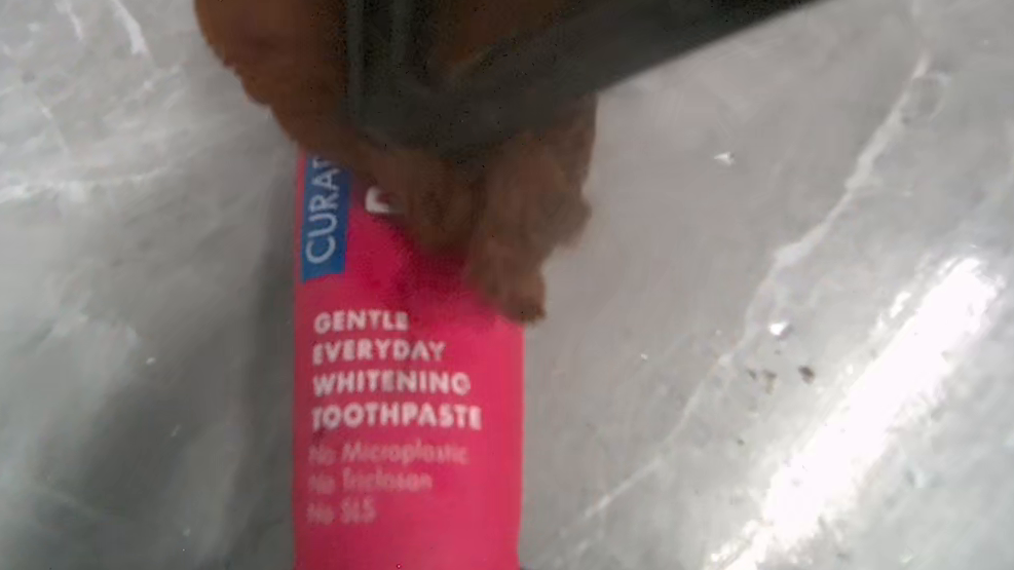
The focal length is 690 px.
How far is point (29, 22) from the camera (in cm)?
14.9
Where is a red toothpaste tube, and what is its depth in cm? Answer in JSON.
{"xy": [409, 359], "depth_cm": 9.4}
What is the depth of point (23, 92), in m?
0.146
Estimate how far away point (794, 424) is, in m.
0.112
